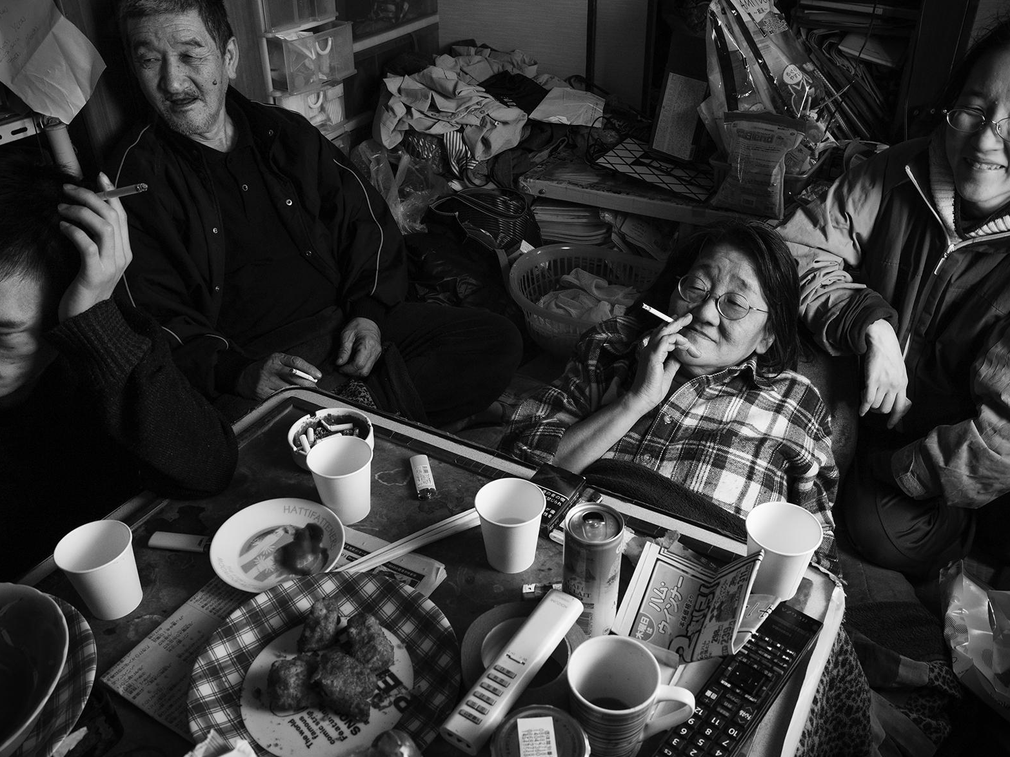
Q1. Please tell me how long the white plate with food at pixel 294,612 is. Give it in feet.
A1. about 0.8 ft

Q2. how long is the white remote control
Give it in feet.
A2. about 0.5 ft

Q3. need distance the laundry basket at pixel 548,276 to the white remote control at pixel 511,672
Give it in feet.
A3. about 4.9 ft

